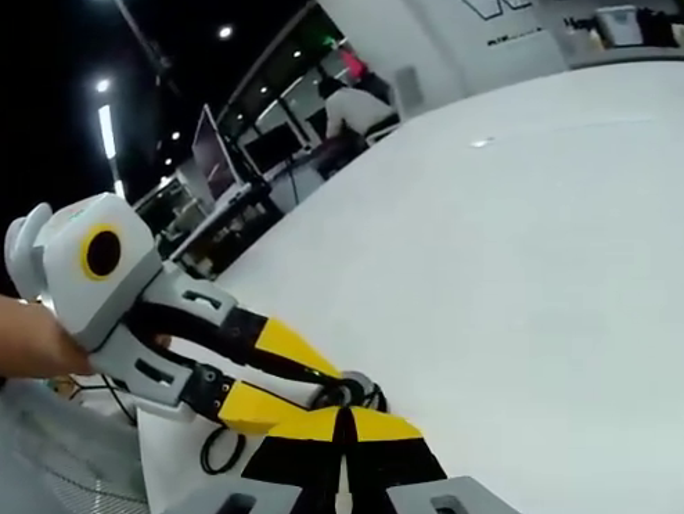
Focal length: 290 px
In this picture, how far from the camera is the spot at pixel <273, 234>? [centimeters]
Estimated at 60.1 centimeters.
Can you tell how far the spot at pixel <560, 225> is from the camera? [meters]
It's roughly 0.163 meters from the lens.
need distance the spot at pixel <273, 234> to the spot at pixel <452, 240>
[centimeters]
Just about 44.2 centimeters.
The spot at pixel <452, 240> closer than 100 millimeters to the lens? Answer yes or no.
no
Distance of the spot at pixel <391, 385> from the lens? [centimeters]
Maybe 14.6 centimeters.
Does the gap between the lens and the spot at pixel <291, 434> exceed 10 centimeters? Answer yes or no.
no
